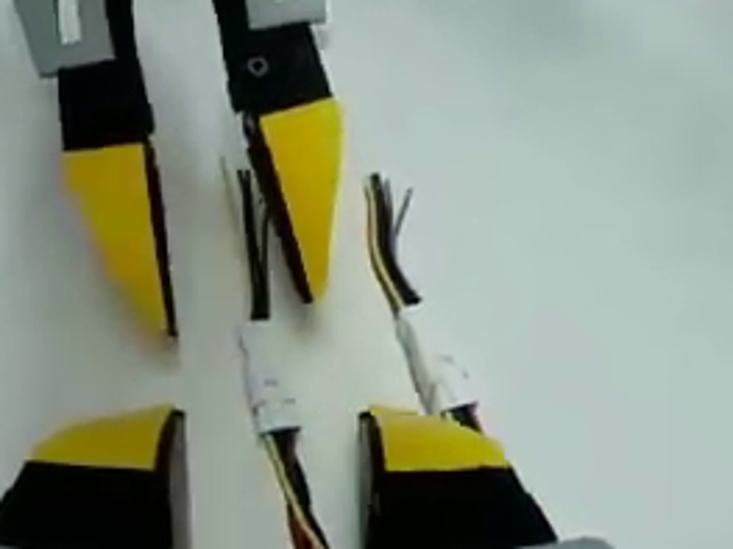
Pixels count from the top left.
Compare the depth of the point at <96, 151> and the point at <636, 135>. Which is farther?

point at <636, 135>

How far into the scene is the point at <260, 93>, counting from the camera? In inches, please. Just the number.

5.5

So how far away from us is the point at <118, 43> in this picture? In inches, please. Just the number.

5.2

How distant is the point at <115, 424> from the point at <249, 15>? In inches, please. Just the number.

4.1

The point at <664, 227> — depth? In inches, please. Just the number.

8.7

how about the point at <249, 15>, is it farther than 3.3 inches from the camera
True or false?

True

How much distance separates the camera from the point at <115, 424>? In inches, please. Just the number.

4.1

Compute the norm of the vector from the point at <118, 43> to the point at <636, 135>. In inches, please. Just the number.

9.7

